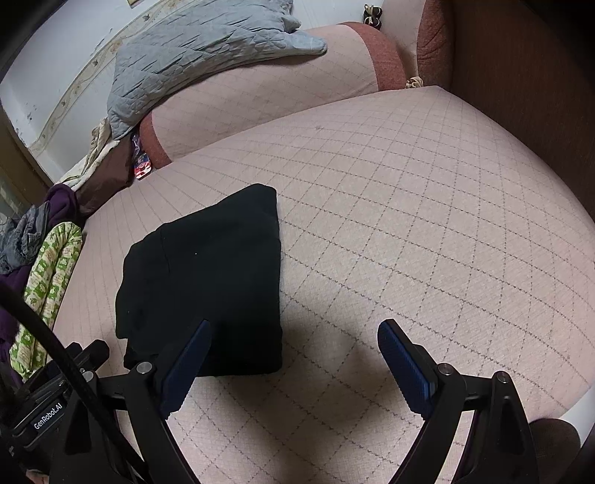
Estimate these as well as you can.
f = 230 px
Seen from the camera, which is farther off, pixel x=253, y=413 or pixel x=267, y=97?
Pixel x=267, y=97 is more distant.
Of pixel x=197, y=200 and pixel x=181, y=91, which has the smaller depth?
Looks like pixel x=197, y=200.
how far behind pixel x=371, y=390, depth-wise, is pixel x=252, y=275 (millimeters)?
The gap is 43 millimeters.
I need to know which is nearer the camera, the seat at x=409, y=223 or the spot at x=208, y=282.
The spot at x=208, y=282 is nearer.
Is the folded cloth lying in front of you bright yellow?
No, the folded cloth is black.
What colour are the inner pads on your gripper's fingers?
Dark blue
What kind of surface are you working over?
I am over a soft, padded surface covered in pale pink quilted fabric, like a bed or sofa.
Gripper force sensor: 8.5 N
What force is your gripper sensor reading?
8.5 N
